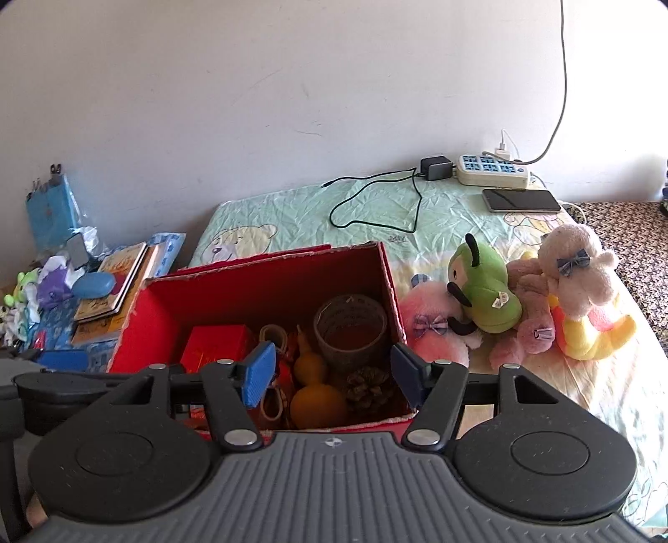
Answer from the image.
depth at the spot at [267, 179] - 70.4 centimetres
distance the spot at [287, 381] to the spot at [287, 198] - 48.2 centimetres
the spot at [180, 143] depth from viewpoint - 62.1 centimetres
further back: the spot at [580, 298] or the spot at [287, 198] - the spot at [287, 198]
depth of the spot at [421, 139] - 65.3 centimetres
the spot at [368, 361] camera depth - 32.6 centimetres
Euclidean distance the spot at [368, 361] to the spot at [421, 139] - 54.0 centimetres
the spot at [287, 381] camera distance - 30.2 centimetres
